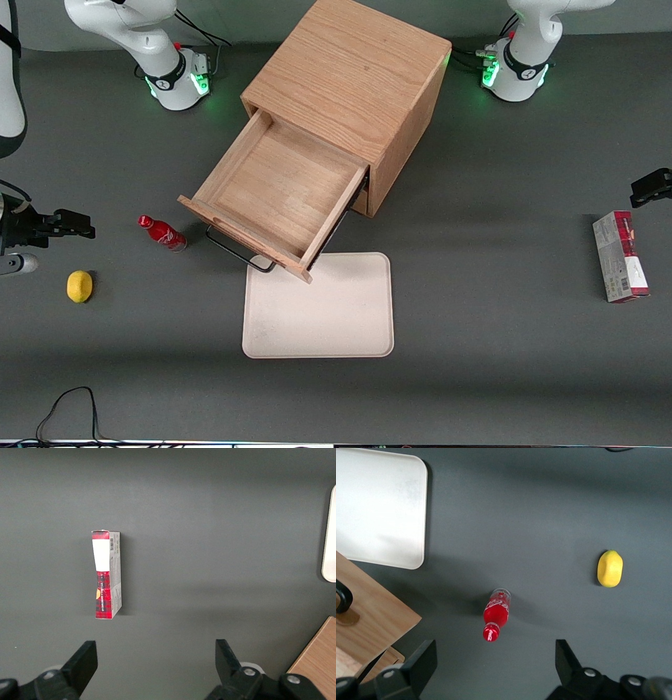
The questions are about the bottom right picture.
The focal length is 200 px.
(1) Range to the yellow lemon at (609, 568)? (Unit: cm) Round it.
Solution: Approximately 45 centimetres.
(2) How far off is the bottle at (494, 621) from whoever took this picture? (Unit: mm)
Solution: I'd say 380 millimetres.
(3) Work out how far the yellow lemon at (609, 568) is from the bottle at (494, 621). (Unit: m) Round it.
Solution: 0.28 metres
